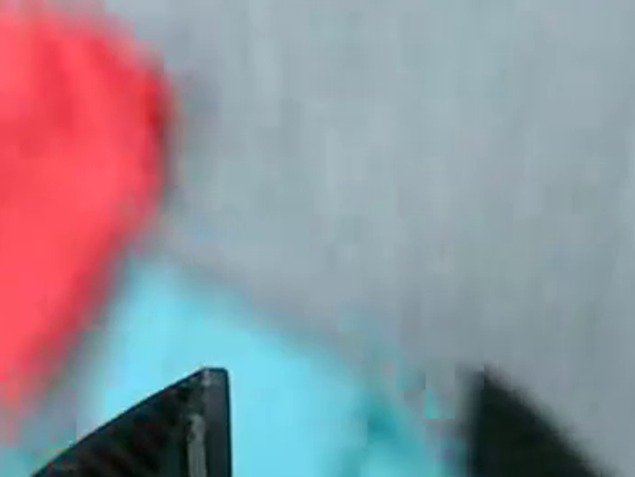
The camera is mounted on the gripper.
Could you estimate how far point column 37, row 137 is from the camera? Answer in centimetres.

23.3 centimetres.

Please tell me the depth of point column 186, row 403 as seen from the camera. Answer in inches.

4.7 inches.

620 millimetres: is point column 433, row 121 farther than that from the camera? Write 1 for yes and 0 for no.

0

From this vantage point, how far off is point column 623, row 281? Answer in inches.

11.4 inches.

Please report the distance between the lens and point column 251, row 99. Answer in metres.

0.259 metres.

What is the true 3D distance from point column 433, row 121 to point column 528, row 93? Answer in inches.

1.4 inches.

